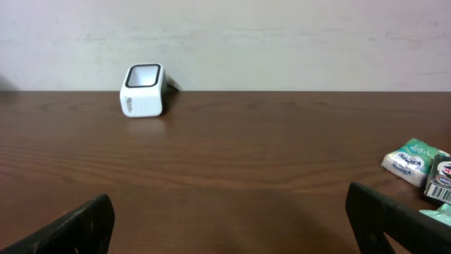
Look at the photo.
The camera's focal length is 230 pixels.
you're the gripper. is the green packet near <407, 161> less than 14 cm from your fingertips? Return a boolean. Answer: False
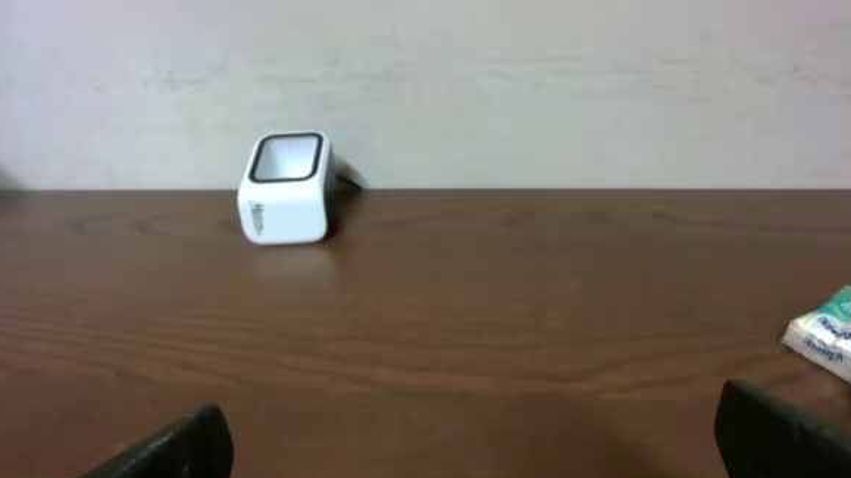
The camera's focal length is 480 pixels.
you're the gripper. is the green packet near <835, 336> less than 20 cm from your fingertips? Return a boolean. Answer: False
